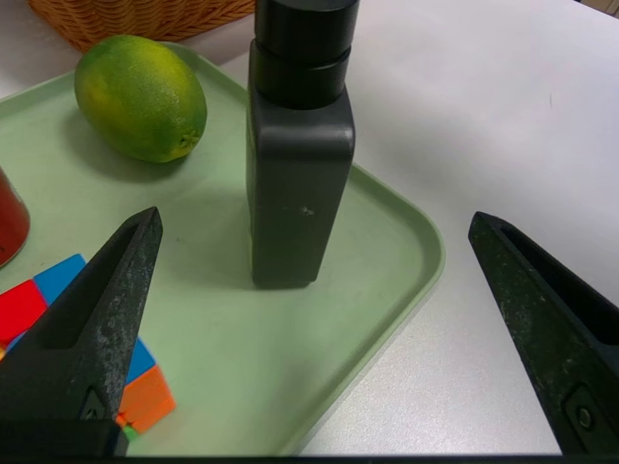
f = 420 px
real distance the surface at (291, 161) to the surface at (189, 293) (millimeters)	102
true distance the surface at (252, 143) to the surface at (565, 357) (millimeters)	106
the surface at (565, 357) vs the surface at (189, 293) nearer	surface at (565, 357)
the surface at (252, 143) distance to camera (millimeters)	142
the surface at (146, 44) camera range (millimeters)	221
